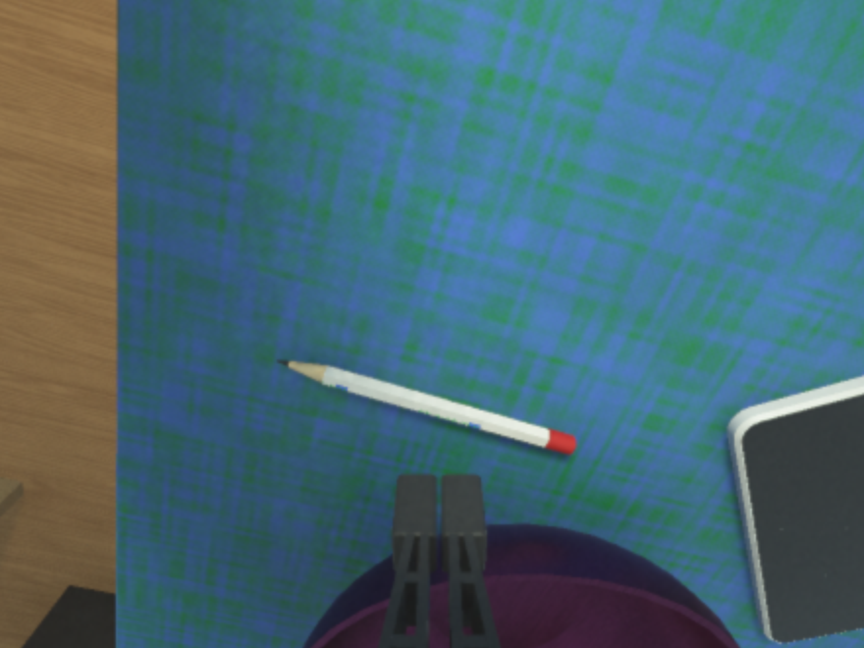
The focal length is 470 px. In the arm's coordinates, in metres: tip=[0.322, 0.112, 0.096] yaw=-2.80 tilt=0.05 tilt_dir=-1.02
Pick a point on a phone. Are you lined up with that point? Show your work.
Phone: at (837, 503)
Going straight down, the gripper lands at: (441, 361)
Offset right in the image ≈ 0.166 m
Offset up in the image ≈ -0.063 m
Image right, in the arm's axes = (cos(yaw), sin(yaw)) = (cos(-2.80), sin(-2.80)) = (-0.942, -0.335)
Image up, in the arm's axes = (-sin(yaw), cos(yaw)) = (0.335, -0.942)
Move = offset right × image right + offset up × image up = 0.166 × (-0.942, -0.335) + (-0.063) × (0.335, -0.942) = (-0.177, 0.004) m
Target = tip + move = (0.322, 0.112) + (-0.177, 0.004) = (0.145, 0.116) m
Length of the move = √((-0.177)² + 0.004²) = 0.177 m
Lined up (within 0.02 m)? 0.177 ≥ 0.02, so no
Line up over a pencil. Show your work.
Pencil: at (436, 405)
Going straight down, the gripper lands at: (441, 361)
Offset right in the image ≈ -0.001 m
Offset up in the image ≈ -0.015 m
Image right, in the arm's axes = (cos(yaw), sin(yaw)) = (cos(-2.80), sin(-2.80)) = (-0.942, -0.335)
Image up, in the arm's axes = (-sin(yaw), cos(yaw)) = (0.335, -0.942)
Move = offset right × image right + offset up × image up = -0.001 × (-0.942, -0.335) + (-0.015) × (0.335, -0.942) = (-0.004, 0.014) m
Target = tip + move = (0.322, 0.112) + (-0.004, 0.014) = (0.318, 0.126) m
Length of the move = √((-0.004)² + 0.014²) = 0.015 m
Already lined up (within 0.02 m)? 0.015 < 0.02, so yes
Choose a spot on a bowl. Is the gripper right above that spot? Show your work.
Bowl: at (544, 621)
Going straight down, the gripper lands at: (441, 361)
Offset right in the image ≈ 0.053 m
Offset up in the image ≈ -0.152 m
Image right, in the arm's axes = (cos(yaw), sin(yaw)) = (cos(-2.80), sin(-2.80)) = (-0.942, -0.335)
Image up, in the arm's axes = (-sin(yaw), cos(yaw)) = (0.335, -0.942)
Move = offset right × image right + offset up × image up = 0.053 × (-0.942, -0.335) + (-0.152) × (0.335, -0.942) = (-0.101, 0.125) m
Target = tip + move = (0.322, 0.112) + (-0.101, 0.125) = (0.221, 0.237) m
Length of the move = √((-0.101)² + 0.125²) = 0.161 m
Lined up (within 0.02 m)? 0.161 ≥ 0.02, so no
